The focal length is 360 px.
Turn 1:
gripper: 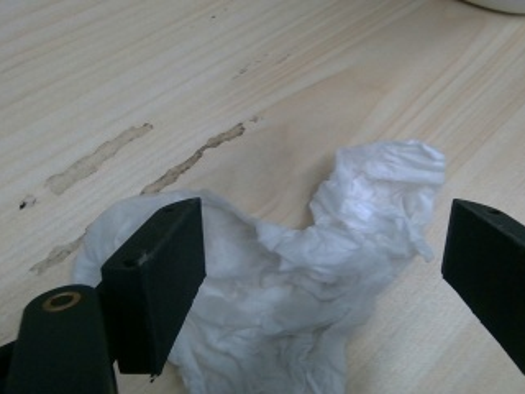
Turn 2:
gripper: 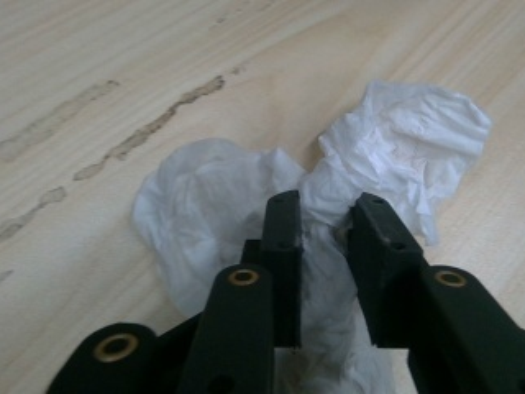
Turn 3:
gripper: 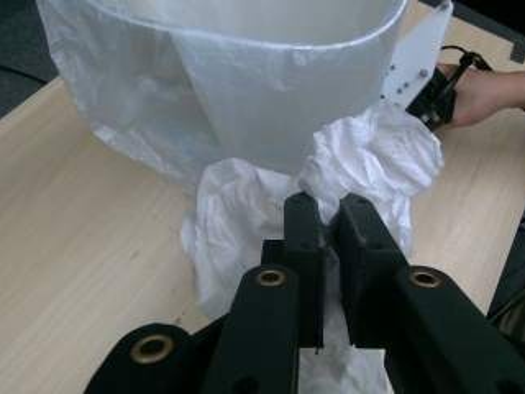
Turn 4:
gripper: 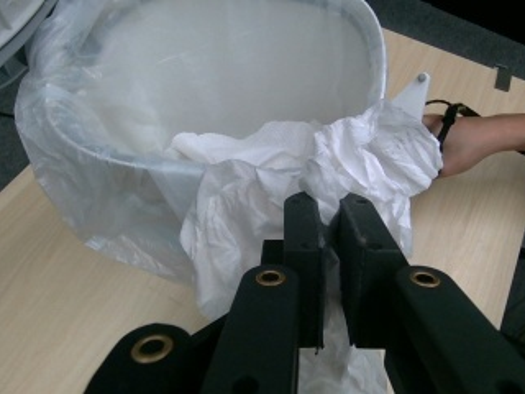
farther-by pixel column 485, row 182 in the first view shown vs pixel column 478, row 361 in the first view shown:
2.5 cm
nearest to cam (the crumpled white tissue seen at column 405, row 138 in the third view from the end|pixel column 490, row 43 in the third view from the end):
the crumpled white tissue seen at column 405, row 138 in the third view from the end
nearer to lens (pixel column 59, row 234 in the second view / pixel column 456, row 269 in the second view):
pixel column 456, row 269 in the second view
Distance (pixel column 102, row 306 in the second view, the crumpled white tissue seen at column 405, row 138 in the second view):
10.1 cm
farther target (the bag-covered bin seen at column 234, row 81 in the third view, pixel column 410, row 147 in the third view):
the bag-covered bin seen at column 234, row 81 in the third view
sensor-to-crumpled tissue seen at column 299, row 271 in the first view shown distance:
12.6 cm
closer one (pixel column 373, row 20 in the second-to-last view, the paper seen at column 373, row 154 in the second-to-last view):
the paper seen at column 373, row 154 in the second-to-last view
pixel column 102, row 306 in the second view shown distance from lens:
10.6 cm
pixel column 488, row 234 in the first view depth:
7.9 cm
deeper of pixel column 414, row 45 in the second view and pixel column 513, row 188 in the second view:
pixel column 414, row 45 in the second view
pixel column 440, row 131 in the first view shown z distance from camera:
15.8 cm
